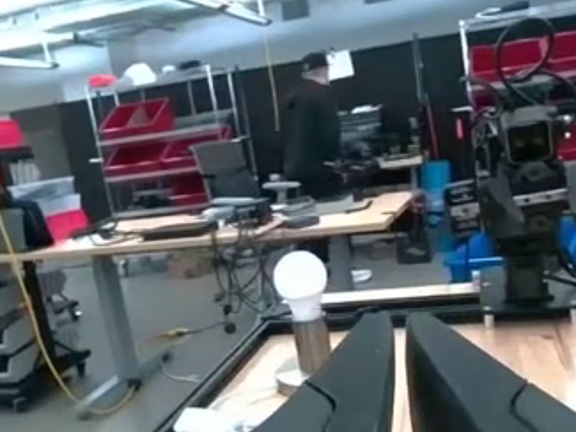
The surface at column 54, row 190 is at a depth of 2.79 meters.
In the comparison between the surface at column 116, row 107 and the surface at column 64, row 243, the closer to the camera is the surface at column 64, row 243.
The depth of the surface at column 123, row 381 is 2.94 meters.
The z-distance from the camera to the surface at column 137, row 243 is 2.32 meters.
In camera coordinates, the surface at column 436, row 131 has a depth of 4.74 meters.
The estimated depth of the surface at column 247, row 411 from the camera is 0.61 meters.
